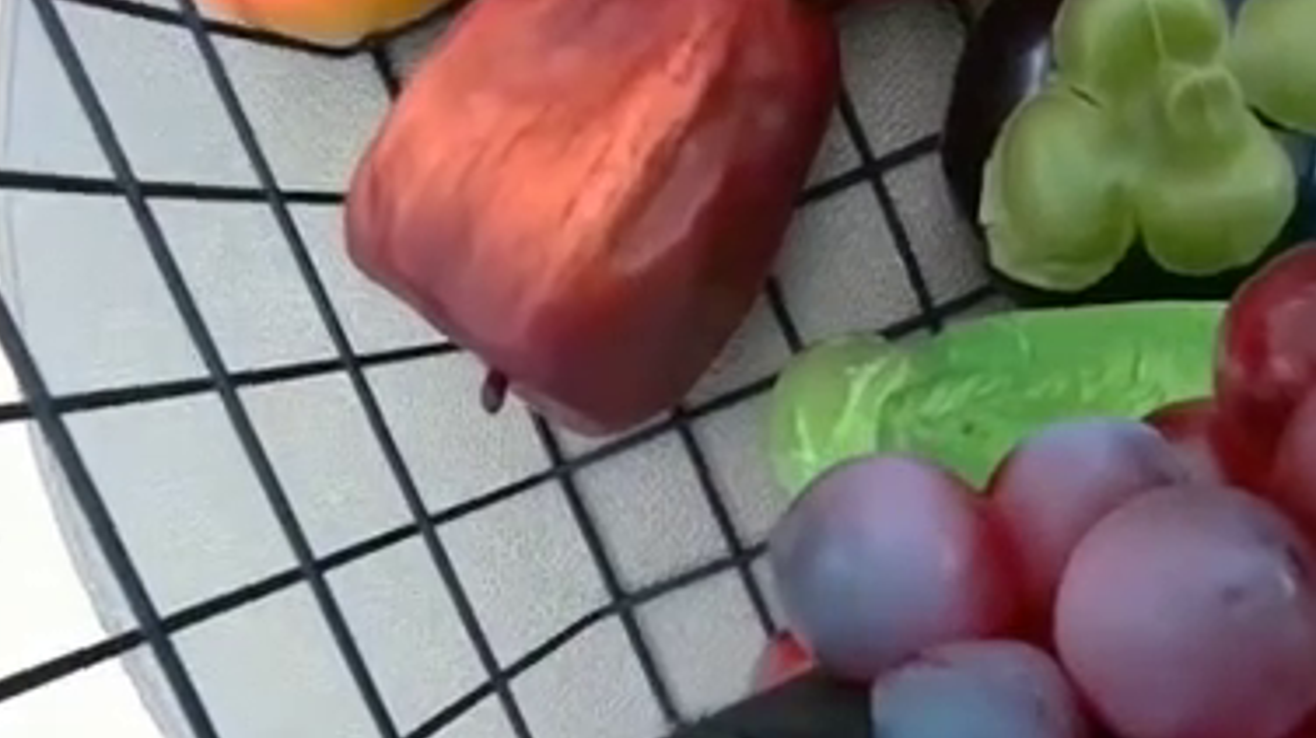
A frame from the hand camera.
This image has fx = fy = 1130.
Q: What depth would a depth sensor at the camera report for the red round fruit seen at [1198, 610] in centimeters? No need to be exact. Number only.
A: 7
